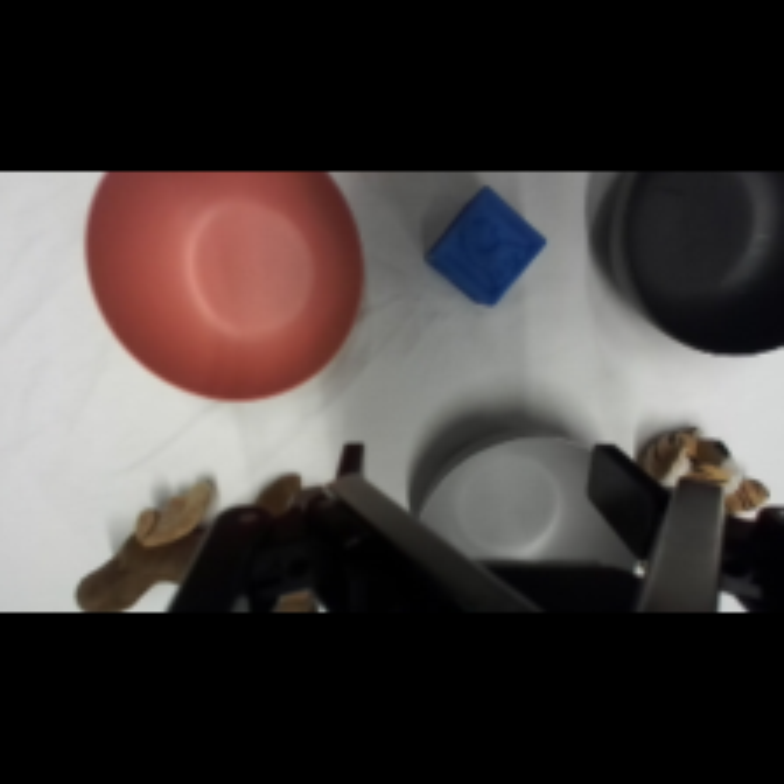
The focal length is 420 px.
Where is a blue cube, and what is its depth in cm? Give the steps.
Location: (484, 250)
Edge pixels: (456, 286), (517, 214)
Apparent size = sqrt((517 - 456)^2 + (286 - 214)^2) = 94 px
Actual size ≈ 5.9 cm
Distance = focal length * actual size / apparent size = 420 * 5.9 / 94 = 26.4 cm
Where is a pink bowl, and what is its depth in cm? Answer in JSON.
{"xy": [222, 285], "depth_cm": 32.2}
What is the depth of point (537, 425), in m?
0.358
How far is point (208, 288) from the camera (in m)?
0.322
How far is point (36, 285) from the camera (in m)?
0.320
